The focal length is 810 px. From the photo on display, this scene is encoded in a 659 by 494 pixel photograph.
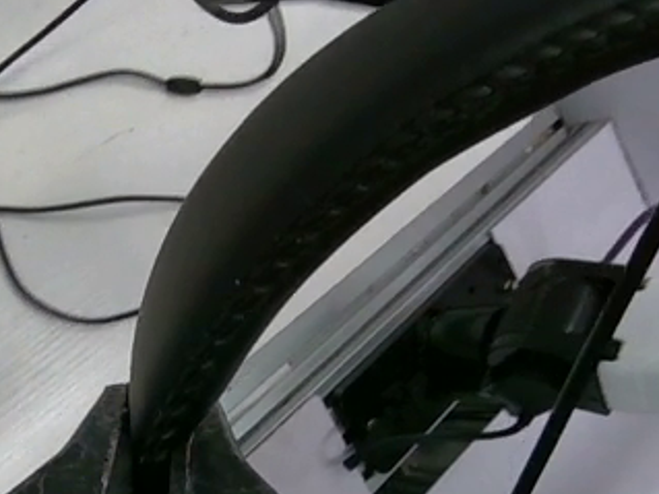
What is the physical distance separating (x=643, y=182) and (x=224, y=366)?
0.74m

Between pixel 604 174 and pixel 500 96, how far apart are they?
703 millimetres

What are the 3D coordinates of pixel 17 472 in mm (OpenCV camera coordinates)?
(-162, 117, 396)

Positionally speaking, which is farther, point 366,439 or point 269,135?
point 366,439

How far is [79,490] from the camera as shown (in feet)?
0.30

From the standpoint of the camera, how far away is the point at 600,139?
0.76m

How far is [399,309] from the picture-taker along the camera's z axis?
58.1 centimetres

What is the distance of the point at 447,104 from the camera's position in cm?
8.8

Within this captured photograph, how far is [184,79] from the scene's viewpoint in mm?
486

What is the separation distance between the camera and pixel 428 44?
92 mm

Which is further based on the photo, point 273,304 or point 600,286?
point 600,286

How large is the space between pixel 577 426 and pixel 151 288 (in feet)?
2.15

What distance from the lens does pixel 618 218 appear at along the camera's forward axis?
764 millimetres

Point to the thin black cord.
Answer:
(44,207)

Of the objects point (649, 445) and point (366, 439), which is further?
point (649, 445)

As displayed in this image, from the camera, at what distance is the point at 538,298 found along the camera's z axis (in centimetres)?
50.3

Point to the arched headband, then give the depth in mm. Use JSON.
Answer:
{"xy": [377, 104], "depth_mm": 91}

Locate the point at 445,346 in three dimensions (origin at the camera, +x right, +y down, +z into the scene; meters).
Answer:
(0.076, 0.068, 0.565)
